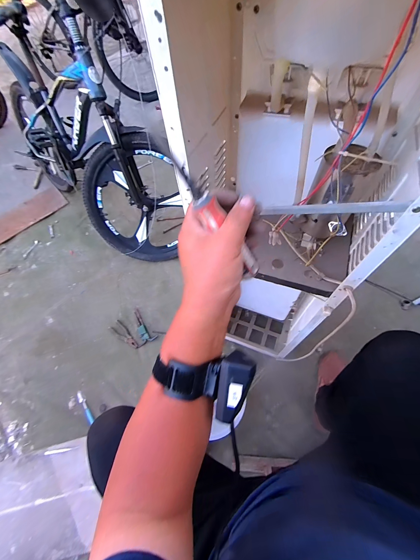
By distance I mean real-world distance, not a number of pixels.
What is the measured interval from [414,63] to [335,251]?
274mm

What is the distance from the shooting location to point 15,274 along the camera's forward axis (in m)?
1.218

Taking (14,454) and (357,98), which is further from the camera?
(14,454)

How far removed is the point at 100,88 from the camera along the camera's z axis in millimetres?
762

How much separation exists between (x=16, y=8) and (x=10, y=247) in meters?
1.008

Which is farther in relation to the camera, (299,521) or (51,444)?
(51,444)

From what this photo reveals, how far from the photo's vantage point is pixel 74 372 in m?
0.952

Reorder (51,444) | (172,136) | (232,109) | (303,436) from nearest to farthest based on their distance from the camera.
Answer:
(172,136), (232,109), (303,436), (51,444)

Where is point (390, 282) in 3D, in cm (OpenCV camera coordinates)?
(77.0, 1.0, 95.3)

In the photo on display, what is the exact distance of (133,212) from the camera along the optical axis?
4.814ft

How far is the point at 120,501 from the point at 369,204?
1.292 ft

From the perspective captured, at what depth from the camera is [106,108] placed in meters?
0.790

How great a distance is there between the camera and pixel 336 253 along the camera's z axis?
42.7 cm

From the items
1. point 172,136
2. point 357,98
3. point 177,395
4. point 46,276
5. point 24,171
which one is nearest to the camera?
point 177,395

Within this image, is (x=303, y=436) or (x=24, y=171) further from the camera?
(x=24, y=171)

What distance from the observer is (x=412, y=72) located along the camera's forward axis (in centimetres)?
31.3

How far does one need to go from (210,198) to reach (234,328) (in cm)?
75.6

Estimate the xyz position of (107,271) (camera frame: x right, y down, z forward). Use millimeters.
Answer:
(-525, -42, 1149)

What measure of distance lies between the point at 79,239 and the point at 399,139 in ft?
4.584

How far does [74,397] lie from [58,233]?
92.8 centimetres

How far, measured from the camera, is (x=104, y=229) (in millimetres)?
1034

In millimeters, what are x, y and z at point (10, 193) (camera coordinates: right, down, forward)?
(-1314, -572, 1477)

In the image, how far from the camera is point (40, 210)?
4.598ft
